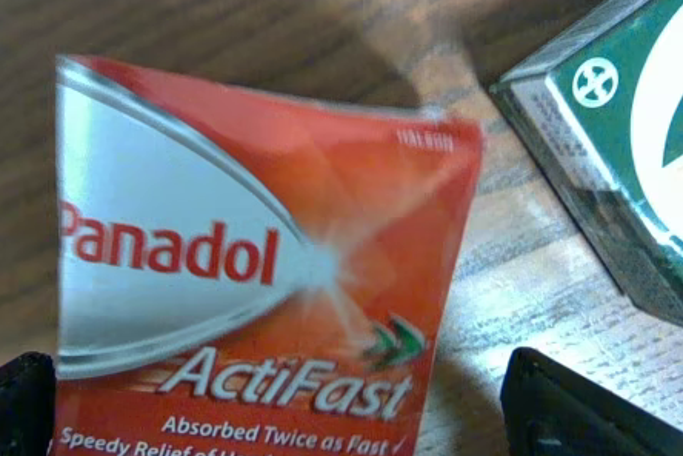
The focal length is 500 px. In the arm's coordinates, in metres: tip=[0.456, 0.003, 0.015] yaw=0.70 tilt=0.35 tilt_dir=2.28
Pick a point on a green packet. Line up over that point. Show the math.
Green packet: pixel (628, 100)
Going straight down, the gripper lands at: (264, 376)
Error right in the picture ~ 0.064 m
Error up in the picture ~ 0.052 m
Picture right, in the arm's axes = (cos(yaw), sin(yaw)) = (cos(0.70), sin(0.70)) = (0.765, 0.644)
Picture up, in the arm's axes = (-sin(yaw), cos(yaw)) = (-0.644, 0.765)
Move = error right * picture right + error up * picture up = 0.064 * (0.765, 0.644) + 0.052 * (-0.644, 0.765) = (0.015, 0.081) m
Goal = tip + move = (0.456, 0.003) + (0.015, 0.081) = (0.471, 0.084) m
Distance to move = sqrt(0.015**2 + 0.081**2) = 0.082 m
Already lined up (within 0.02 m)? 0.082 >= 0.02, so no
